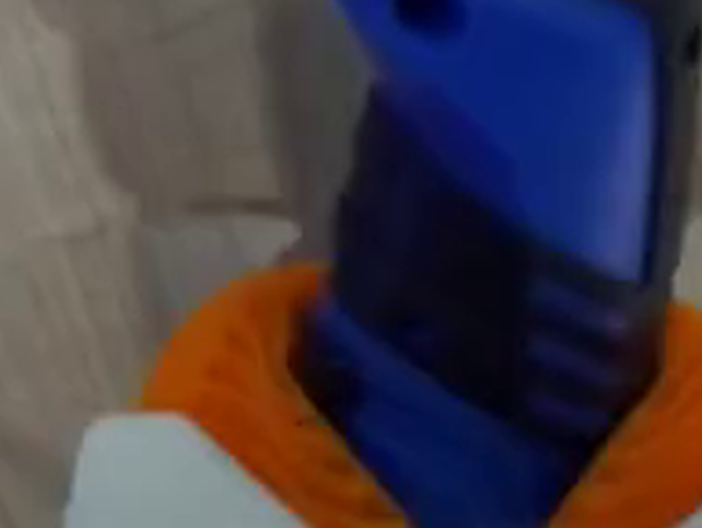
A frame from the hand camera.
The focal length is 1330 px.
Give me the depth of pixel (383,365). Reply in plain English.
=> Pixel (383,365) is at a depth of 16.8 centimeters.
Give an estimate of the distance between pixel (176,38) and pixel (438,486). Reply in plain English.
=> Between pixel (176,38) and pixel (438,486), the distance is 7.9 centimeters.
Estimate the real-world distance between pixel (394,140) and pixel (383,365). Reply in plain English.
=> As the crow flies, pixel (394,140) to pixel (383,365) is 2.8 centimeters.
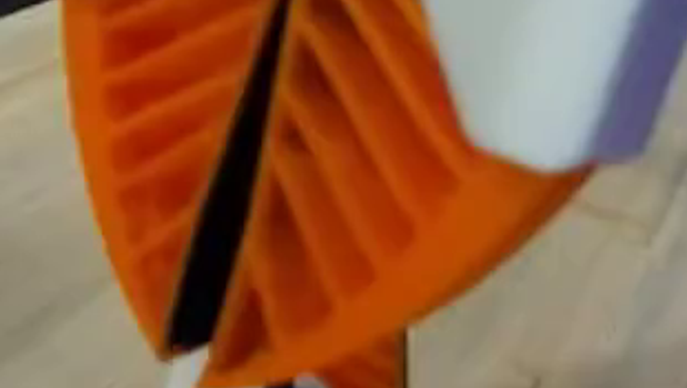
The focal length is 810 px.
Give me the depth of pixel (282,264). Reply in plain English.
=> Pixel (282,264) is at a depth of 12.1 centimeters.
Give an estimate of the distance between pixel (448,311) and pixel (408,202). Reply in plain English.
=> Between pixel (448,311) and pixel (408,202), the distance is 31.4 centimeters.
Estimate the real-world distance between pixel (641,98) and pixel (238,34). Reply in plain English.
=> As the crow flies, pixel (641,98) to pixel (238,34) is 6.2 centimeters.
